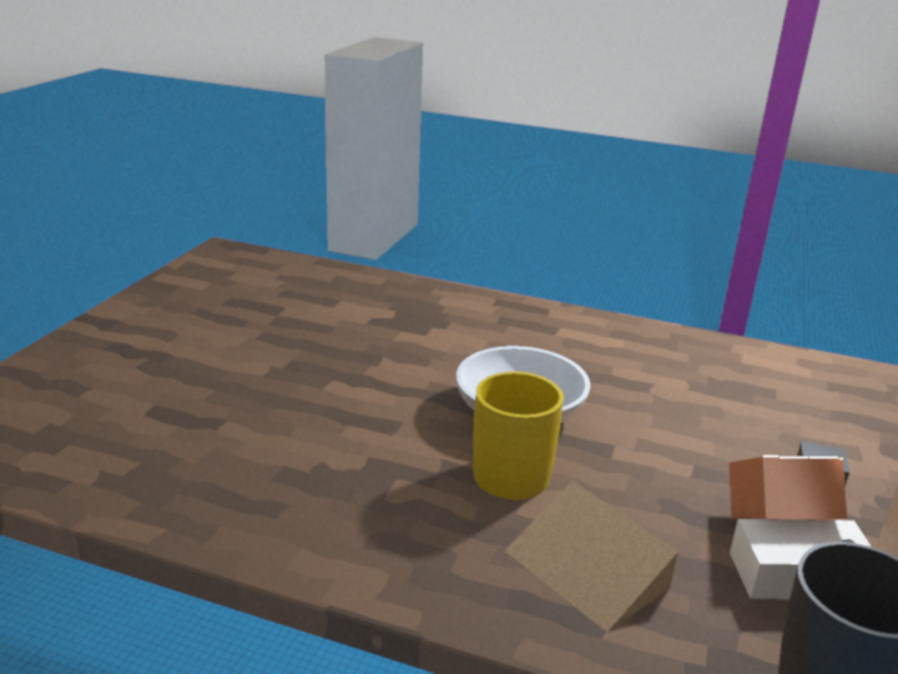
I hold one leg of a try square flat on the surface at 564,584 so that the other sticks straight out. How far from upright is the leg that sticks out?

Roughly 26 degrees

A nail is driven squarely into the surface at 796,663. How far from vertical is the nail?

Roughly 85 degrees

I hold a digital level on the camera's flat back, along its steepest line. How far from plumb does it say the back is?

Roughly 28 degrees

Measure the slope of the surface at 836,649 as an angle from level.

Roughly 88 degrees

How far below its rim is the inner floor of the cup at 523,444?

Roughly 8.2 centimeters

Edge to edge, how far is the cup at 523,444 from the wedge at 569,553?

Roughly 3.2 centimeters

